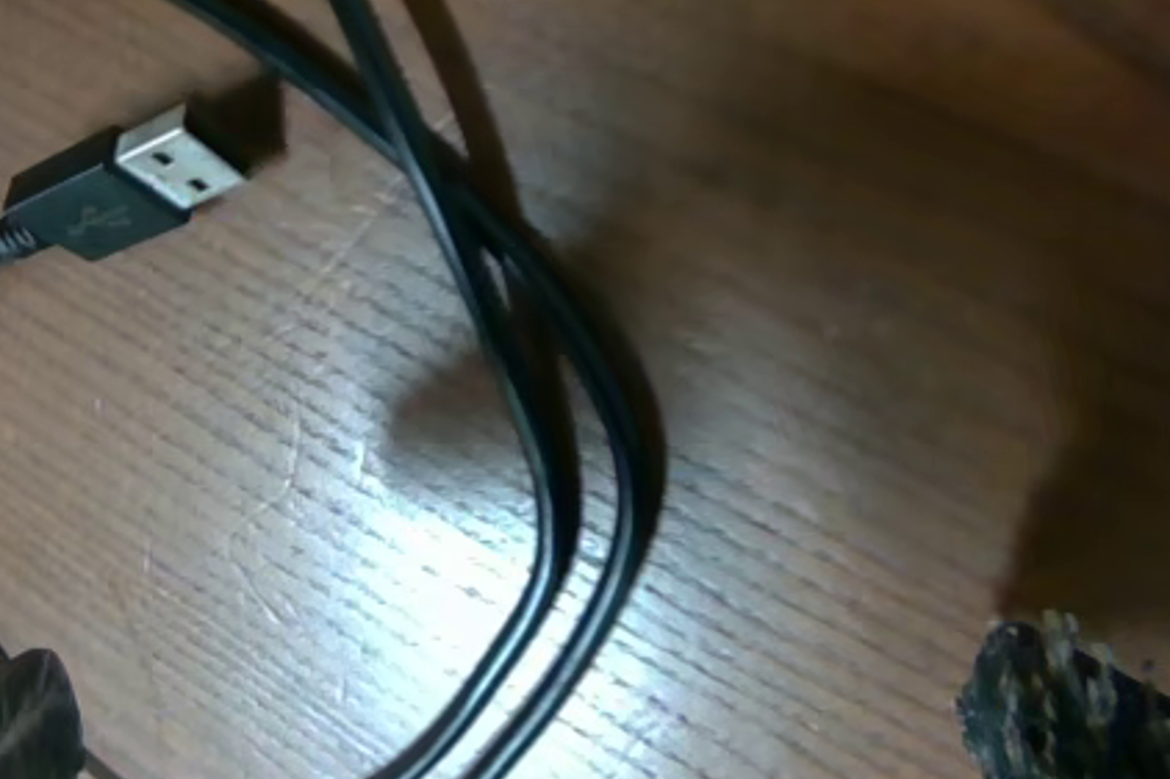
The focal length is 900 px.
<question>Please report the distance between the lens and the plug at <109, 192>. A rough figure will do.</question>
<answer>About 5 inches</answer>
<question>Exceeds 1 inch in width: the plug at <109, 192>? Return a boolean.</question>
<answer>False</answer>
